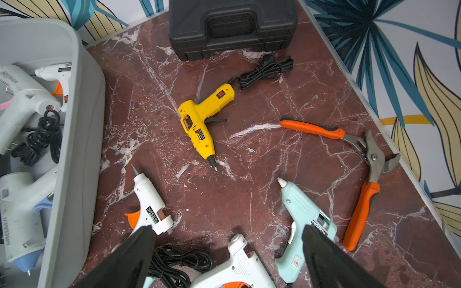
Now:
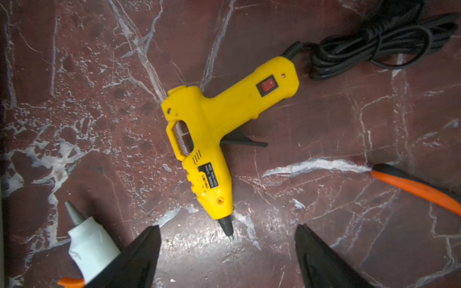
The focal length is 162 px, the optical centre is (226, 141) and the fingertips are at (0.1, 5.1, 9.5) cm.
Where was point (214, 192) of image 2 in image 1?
[203, 141]
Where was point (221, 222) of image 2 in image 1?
[209, 160]
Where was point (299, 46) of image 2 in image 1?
[233, 79]
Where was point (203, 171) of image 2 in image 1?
[197, 133]
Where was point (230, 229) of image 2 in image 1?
[215, 165]
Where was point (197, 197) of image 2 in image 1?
[196, 148]
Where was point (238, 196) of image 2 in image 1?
[218, 151]
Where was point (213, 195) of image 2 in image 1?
[203, 143]
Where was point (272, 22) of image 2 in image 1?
[222, 73]
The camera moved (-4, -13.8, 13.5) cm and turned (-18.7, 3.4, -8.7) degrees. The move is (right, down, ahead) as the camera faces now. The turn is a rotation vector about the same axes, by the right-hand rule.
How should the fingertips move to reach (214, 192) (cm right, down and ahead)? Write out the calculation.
Match in image 1: (203, 141)
Lens distortion: small
Corrected for the turn = (203, 141) rotated by (18.7, -3.4, 8.7) degrees = (196, 81)
Shift in y = 81 - 192 = -111 px
Pixels from centre = 81 - 141 = -60 px
Depth = (focal length × move down - pixels from centre × move ahead) / shift = (162 × (-13.8) - (-60) × 13.5) / (-111) = (-2235.6 - (-810)) / (-111) = -1425.6 / (-111) = 12.8 cm
Right of the camera ≈ -0.9 cm
Down from the camera ≈ 3.7 cm
Offset = (right, down, depth) - fingertips = (-0.9, 3.7, 12.8) - (0.1, 5.1, 9.5) = (-1.0, -1.4, 3.3) cm
Between the fingers? no
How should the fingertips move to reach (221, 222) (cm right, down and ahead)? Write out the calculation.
Match in image 1: (209, 160)
Lens distortion: small
Corrected for the turn = (209, 160) rotated by (18.7, -3.4, 8.7) degrees = (200, 103)
Shift in y = 103 - 222 = -119 px
Pixels from centre = 103 - 141 = -38 px
Depth = (focal length × move down - pixels from centre × move ahead) / shift = (162 × (-13.8) - (-38) × 13.5) / (-119) = (-2235.6 - (-513)) / (-119) = -1722.6 / (-119) = 14.5 cm
Right of the camera ≈ -0.5 cm
Down from the camera ≈ 6.7 cm
Offset = (right, down, depth) - fingertips = (-0.5, 6.7, 14.5) - (0.1, 5.1, 9.5) = (-0.6, 1.6, 5.0) cm
Between the fingers? no
